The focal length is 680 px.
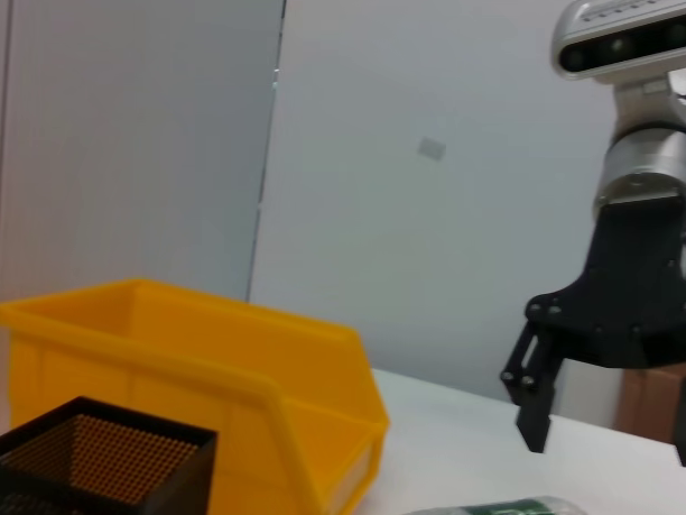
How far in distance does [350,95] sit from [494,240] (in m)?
0.250

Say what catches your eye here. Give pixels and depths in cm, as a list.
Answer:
- pen holder [82,462]: 32.1 cm
- trash can [203,407]: 37.0 cm

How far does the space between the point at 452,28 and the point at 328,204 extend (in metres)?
0.254

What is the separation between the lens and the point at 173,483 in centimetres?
26.3

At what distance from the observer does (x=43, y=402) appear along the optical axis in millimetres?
409

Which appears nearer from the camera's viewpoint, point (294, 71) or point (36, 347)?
point (36, 347)

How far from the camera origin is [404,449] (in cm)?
59.4

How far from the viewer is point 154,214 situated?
65.2cm

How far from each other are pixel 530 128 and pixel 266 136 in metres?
0.320

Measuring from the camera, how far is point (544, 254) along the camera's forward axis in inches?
32.51

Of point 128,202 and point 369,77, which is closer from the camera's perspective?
point 128,202

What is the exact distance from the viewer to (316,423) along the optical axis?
1.585 ft

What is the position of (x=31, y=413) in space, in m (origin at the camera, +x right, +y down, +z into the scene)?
(-0.189, 0.095, 0.414)

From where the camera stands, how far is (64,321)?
45.4 centimetres

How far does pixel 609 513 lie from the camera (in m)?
0.536

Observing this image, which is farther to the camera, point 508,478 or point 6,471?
point 508,478

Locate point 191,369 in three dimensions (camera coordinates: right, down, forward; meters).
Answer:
(-0.081, 0.060, 0.364)

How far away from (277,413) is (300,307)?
1.748 feet
